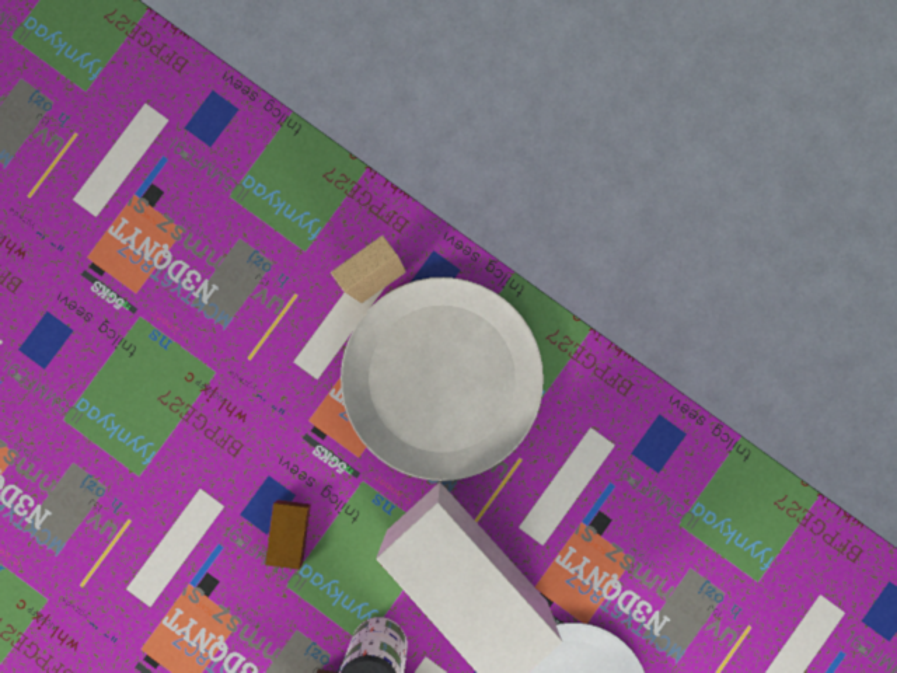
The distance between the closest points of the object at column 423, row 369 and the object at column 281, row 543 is 10 centimeters.
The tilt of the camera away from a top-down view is 2°.
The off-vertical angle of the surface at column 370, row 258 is 90°.
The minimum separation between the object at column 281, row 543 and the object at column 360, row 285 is 25 centimeters.
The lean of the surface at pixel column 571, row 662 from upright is 90°.
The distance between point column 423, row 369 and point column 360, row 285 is 16 centimeters.
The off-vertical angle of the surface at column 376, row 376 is 89°.
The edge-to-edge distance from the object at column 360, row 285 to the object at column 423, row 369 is 1 centimeter.
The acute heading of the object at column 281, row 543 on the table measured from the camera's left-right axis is 83°.
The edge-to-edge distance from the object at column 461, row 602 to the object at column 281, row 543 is 9 centimeters.
